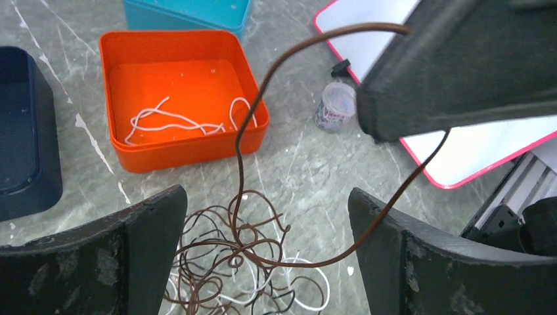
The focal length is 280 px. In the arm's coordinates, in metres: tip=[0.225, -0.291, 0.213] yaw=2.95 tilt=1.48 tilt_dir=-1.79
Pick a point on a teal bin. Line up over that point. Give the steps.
Teal bin: at (152, 14)
Spot straight below the gripper: (223, 273)
Offset right in the picture ≈ -0.153 m
Offset up in the picture ≈ 0.347 m
Picture right, in the arm's axes = (cos(yaw), sin(yaw)) = (cos(2.95), sin(2.95)) = (-0.982, 0.190)
Picture up, in the arm's axes = (-sin(yaw), cos(yaw)) = (-0.190, -0.982)
Move = offset right × picture right + offset up × picture up = -0.153 × (-0.982, 0.190) + 0.347 × (-0.190, -0.982) = (0.084, -0.370) m
New position = tip + move = (0.225, -0.291) + (0.084, -0.370) = (0.309, -0.661) m
Length of the move = √(0.084² + (-0.370)²) = 0.379 m
Lined up before moving (within 0.02 m)? 0.379 ≥ 0.02, so no
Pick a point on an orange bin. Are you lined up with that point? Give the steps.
Orange bin: at (182, 65)
Spot straight below the gripper: (223, 273)
Offset right in the picture ≈ -0.098 m
Offset up in the picture ≈ 0.297 m
Picture right, in the arm's axes = (cos(yaw), sin(yaw)) = (cos(2.95), sin(2.95)) = (-0.982, 0.190)
Picture up, in the arm's axes = (-sin(yaw), cos(yaw)) = (-0.190, -0.982)
Move = offset right × picture right + offset up × picture up = -0.098 × (-0.982, 0.190) + 0.297 × (-0.190, -0.982) = (0.040, -0.310) m
New position = tip + move = (0.225, -0.291) + (0.040, -0.310) = (0.265, -0.601) m
Length of the move = √(0.040² + (-0.310)²) = 0.313 m
Lined up (within 0.02 m)? 0.313 ≥ 0.02, so no
